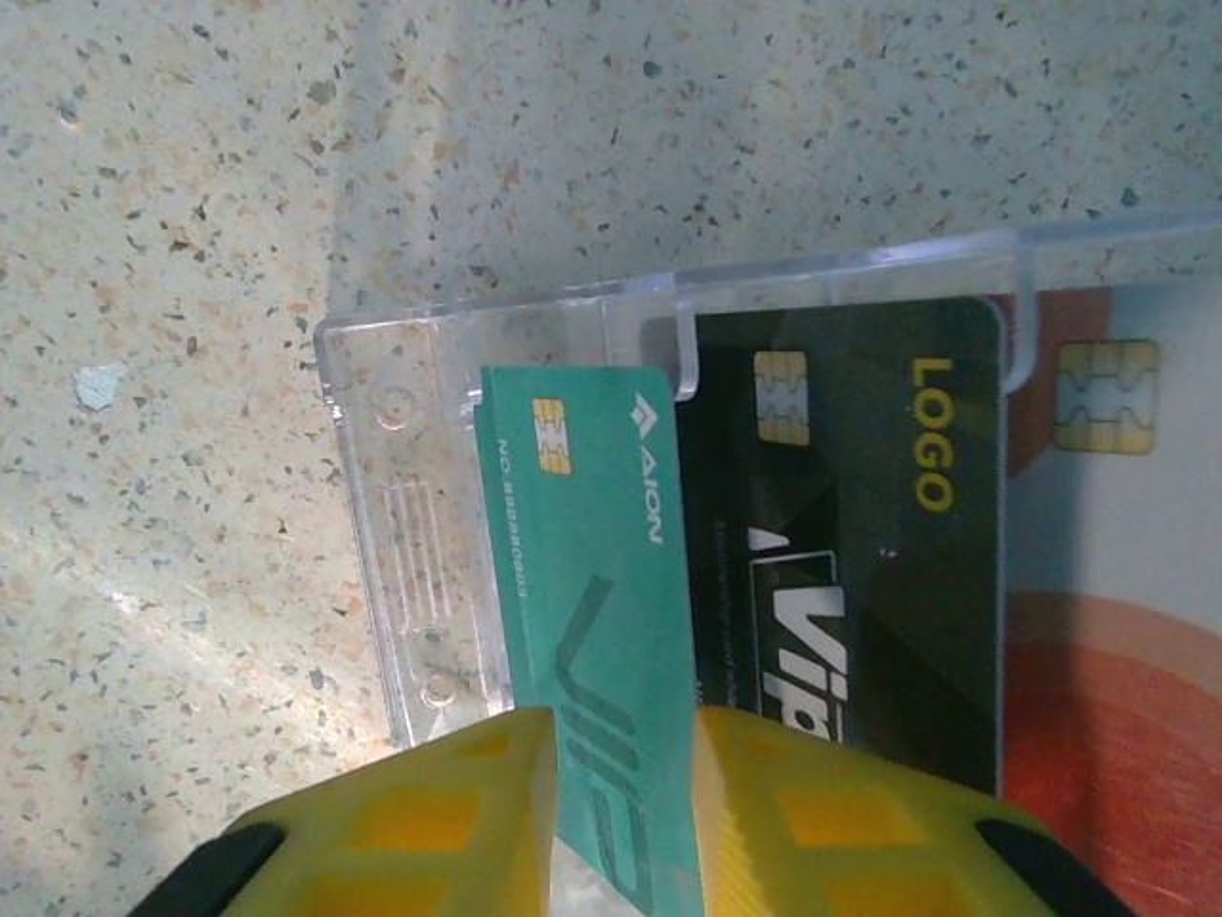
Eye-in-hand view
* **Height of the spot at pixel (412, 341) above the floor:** 0.0 inches
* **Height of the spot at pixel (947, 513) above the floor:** 3.5 inches
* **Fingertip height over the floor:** 2.9 inches
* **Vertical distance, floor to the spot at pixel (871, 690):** 3.3 inches
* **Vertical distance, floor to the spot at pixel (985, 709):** 3.7 inches
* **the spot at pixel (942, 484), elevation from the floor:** 3.5 inches
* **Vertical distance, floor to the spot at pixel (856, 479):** 3.2 inches
